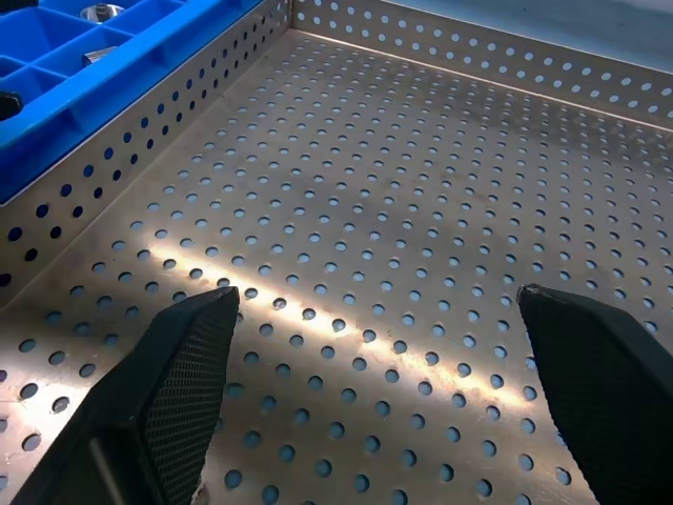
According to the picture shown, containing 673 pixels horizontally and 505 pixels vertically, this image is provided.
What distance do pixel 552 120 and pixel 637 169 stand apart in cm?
7.8

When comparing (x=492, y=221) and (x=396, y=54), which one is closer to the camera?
(x=492, y=221)

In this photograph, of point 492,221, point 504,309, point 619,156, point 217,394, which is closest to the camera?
point 217,394

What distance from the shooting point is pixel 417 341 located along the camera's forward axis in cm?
21.1

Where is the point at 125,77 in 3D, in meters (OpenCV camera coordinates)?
(-0.117, -0.099, 0.234)

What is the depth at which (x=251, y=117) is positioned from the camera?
312 millimetres

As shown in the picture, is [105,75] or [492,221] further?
[492,221]

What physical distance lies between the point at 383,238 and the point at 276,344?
3.70 inches

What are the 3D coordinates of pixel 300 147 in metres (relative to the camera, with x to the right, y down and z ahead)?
(-0.022, -0.074, 0.297)

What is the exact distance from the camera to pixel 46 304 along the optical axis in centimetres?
19.9

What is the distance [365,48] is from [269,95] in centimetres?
11.4

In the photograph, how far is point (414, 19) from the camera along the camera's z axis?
1.144 feet

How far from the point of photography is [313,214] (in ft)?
0.847

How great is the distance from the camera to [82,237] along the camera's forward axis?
0.225m

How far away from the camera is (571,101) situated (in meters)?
0.362

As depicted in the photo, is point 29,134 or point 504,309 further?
point 504,309

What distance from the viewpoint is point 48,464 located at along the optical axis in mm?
52

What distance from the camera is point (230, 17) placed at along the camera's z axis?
0.318 meters

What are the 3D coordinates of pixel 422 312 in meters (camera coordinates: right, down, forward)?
(0.048, 0.033, 0.222)

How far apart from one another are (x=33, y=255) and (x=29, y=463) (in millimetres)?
97

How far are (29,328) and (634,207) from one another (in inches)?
15.13

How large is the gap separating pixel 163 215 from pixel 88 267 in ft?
0.162

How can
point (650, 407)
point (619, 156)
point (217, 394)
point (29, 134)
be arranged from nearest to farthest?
1. point (650, 407)
2. point (217, 394)
3. point (29, 134)
4. point (619, 156)
